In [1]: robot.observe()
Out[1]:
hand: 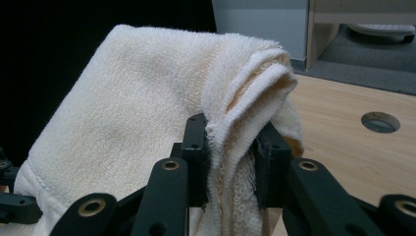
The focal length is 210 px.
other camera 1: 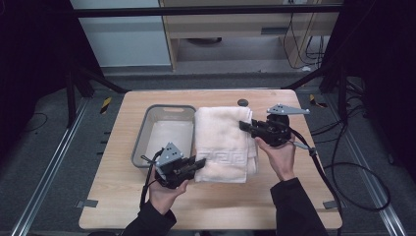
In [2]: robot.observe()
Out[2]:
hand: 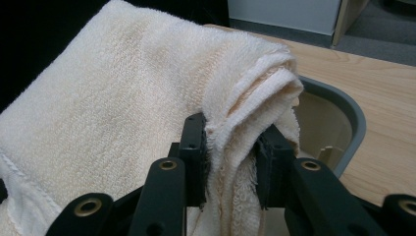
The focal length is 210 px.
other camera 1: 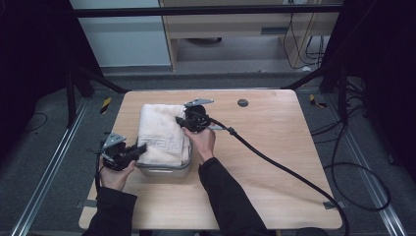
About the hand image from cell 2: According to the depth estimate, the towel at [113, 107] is 10.8 cm from the camera.
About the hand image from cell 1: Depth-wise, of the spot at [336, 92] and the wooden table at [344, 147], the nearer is the wooden table at [344, 147].
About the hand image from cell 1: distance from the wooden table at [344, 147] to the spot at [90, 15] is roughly 108.0 cm
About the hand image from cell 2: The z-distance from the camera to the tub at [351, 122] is 14.5 cm.
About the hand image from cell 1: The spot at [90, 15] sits 94.2 cm from the camera.
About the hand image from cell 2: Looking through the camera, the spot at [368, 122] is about 23.2 cm away.
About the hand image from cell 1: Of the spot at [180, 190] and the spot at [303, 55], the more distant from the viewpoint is the spot at [303, 55].
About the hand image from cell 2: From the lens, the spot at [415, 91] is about 24.7 cm away.
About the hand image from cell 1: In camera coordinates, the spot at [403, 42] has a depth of 140.9 cm.
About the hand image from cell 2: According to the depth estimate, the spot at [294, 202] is 6.8 cm from the camera.
